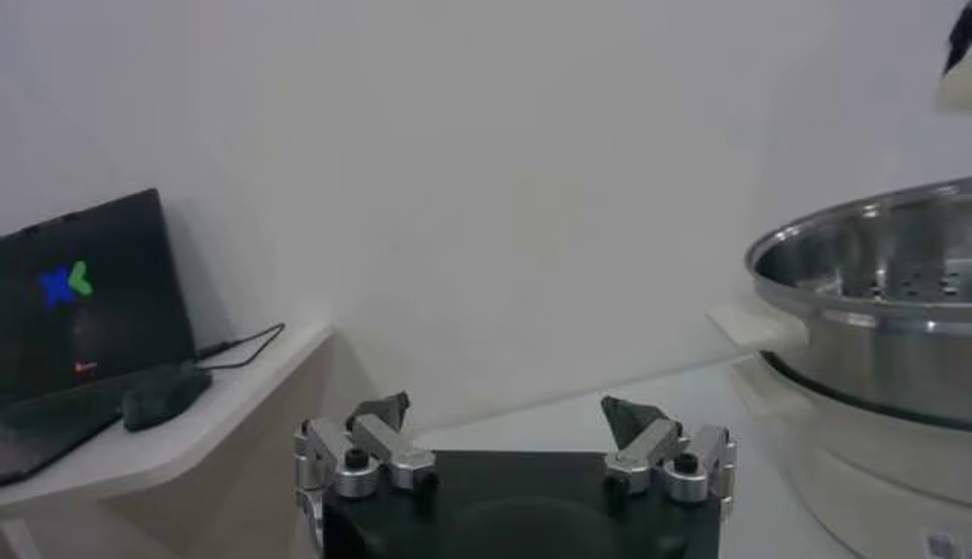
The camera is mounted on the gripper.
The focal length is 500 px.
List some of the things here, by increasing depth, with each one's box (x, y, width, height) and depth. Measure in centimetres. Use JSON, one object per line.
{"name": "white electric cooker", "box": [709, 298, 263, 261], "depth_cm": 33.6}
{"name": "silver metal steamer pot", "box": [746, 178, 226, 252], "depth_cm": 46.0}
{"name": "black computer mouse", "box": [122, 366, 91, 65], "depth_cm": 51.7}
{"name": "black laptop", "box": [0, 190, 194, 295], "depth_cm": 73.6}

